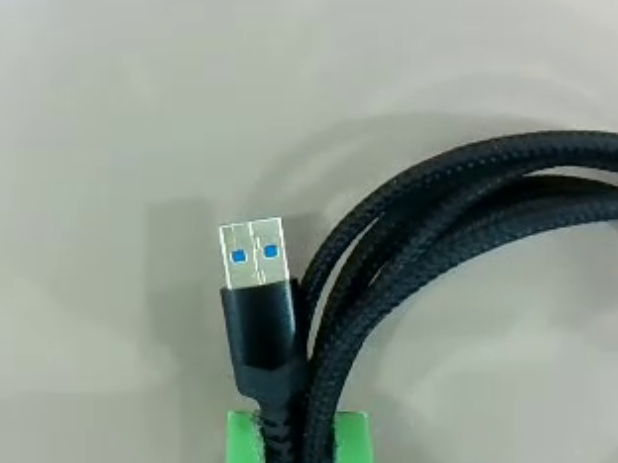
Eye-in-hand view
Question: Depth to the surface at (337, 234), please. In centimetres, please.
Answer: ~13.3 cm.

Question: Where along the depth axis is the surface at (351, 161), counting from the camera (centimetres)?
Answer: ~15.3 cm.

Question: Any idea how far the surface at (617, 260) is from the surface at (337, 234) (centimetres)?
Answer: ~7.4 cm.

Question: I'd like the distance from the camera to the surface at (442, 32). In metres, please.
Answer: ~0.148 m.

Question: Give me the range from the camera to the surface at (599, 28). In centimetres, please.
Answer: ~14.9 cm.

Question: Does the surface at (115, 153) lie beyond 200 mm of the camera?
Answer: No.

